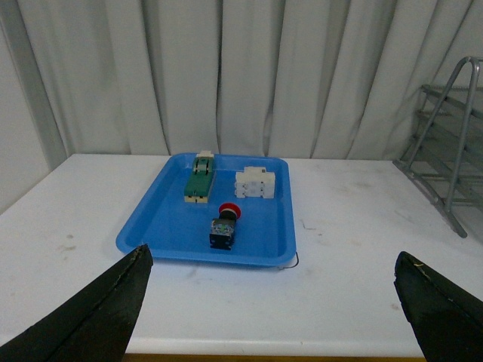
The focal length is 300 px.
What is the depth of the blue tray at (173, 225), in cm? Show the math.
True span ≈ 25.7 cm
Edge pixels: (139, 204), (292, 213)
Span in the image = √((292 − 139)² + (213 − 204)²) = 153 px
Distance = focal length × true span ÷ span in the image = 300 × 25.7 ÷ 153 = 50.4 cm
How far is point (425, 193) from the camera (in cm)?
61.1
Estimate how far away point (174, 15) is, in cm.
54.9
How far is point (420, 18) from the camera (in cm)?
54.5
